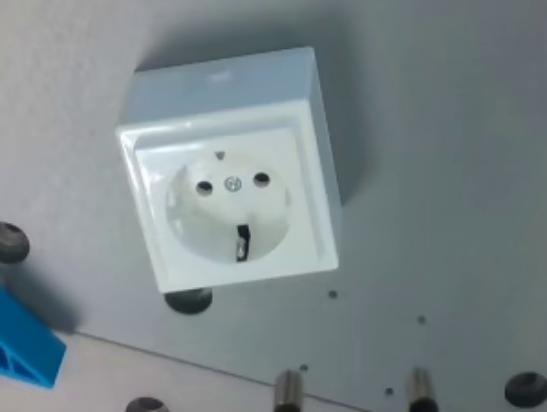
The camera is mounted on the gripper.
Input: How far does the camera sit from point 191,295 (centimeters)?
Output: 42.4 cm
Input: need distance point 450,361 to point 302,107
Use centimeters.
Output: 14.4 cm
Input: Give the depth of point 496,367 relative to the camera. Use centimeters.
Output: 43.0 cm
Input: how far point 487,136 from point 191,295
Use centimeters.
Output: 12.7 cm
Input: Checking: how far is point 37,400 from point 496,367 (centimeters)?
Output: 18.5 cm
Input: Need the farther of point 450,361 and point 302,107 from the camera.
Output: Point 450,361
